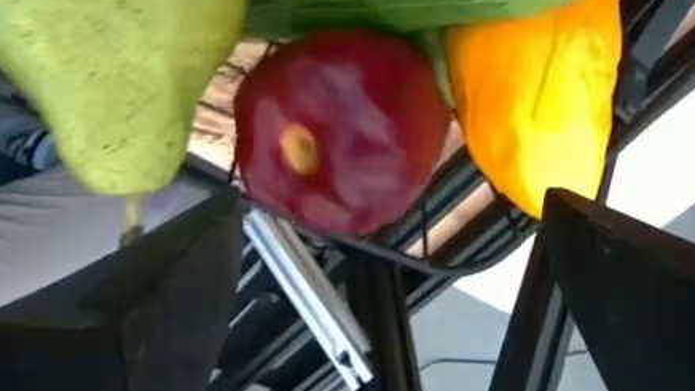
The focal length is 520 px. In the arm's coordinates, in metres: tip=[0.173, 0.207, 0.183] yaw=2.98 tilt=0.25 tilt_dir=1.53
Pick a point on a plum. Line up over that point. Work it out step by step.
Plum: pixel (341, 131)
Going straight down, the gripper lands at: (383, 84)
Error right in the image ≈ -0.013 m
Error up in the image ≈ -0.010 m
Image right, in the arm's axes = (cos(yaw), sin(yaw)) = (cos(2.98), sin(2.98)) = (-0.987, 0.161)
Image up, in the arm's axes = (-sin(yaw), cos(yaw)) = (-0.161, -0.987)
Move = error right · image right + error up · image up = -0.013 · (-0.987, 0.161) + (-0.010) · (-0.161, -0.987) = (0.014, 0.008) m
Target = tip + move = (0.173, 0.207) + (0.014, 0.008) = (0.187, 0.215) m
Length of the move = √(0.014² + 0.008²) = 0.016 m
Lined up already (within 0.02 m)? 0.016 < 0.02, so yes
